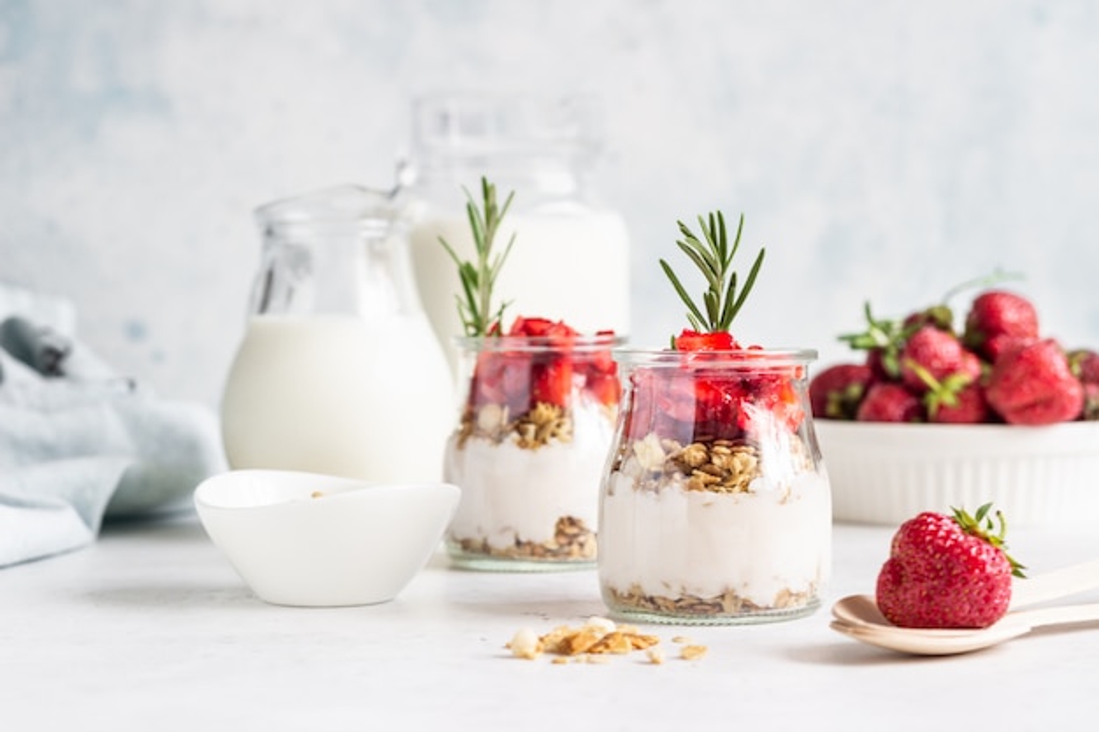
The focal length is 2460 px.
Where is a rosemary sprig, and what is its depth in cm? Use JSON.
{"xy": [483, 262], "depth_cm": 97.6}
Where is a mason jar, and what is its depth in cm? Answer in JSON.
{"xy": [715, 490], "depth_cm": 81.6}
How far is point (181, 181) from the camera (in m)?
1.31
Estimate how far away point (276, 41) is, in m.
1.31
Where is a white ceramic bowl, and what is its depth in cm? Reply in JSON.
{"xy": [322, 534], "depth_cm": 85.8}
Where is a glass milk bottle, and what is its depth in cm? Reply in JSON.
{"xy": [337, 348], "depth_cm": 102.7}
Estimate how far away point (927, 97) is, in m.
1.37
